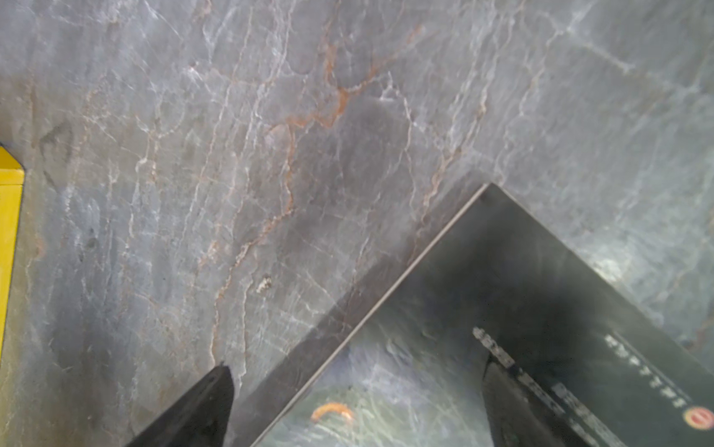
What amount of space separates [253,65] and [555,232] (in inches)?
5.44

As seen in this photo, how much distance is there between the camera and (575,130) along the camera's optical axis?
0.09 m

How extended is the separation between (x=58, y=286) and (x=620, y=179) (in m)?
0.33

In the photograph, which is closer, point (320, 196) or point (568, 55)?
point (568, 55)

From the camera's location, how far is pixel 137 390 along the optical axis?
19.1cm

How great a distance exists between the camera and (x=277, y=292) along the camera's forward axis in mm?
140

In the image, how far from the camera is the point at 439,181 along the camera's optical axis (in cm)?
10.7

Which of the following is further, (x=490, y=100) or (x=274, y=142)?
(x=274, y=142)

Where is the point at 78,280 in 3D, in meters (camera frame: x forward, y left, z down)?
(0.199, 0.196, 0.037)

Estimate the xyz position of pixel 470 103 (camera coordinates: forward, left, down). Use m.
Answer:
(0.100, -0.040, -0.040)

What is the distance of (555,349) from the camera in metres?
0.09

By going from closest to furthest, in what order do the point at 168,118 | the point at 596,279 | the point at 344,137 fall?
the point at 596,279
the point at 344,137
the point at 168,118

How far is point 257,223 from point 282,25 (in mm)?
83

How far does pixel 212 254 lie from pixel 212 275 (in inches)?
0.42

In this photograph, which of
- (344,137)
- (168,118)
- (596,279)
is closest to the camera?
(596,279)

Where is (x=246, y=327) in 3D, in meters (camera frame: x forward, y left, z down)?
(0.149, 0.058, 0.051)

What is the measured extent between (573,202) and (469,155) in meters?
0.04

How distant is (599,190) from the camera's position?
0.09 metres

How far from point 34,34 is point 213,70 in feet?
0.50

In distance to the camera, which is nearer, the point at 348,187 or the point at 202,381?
the point at 202,381

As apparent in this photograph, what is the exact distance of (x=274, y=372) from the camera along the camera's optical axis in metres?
0.15

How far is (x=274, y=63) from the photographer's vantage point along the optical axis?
0.12 metres

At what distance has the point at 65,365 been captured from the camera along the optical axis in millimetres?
220
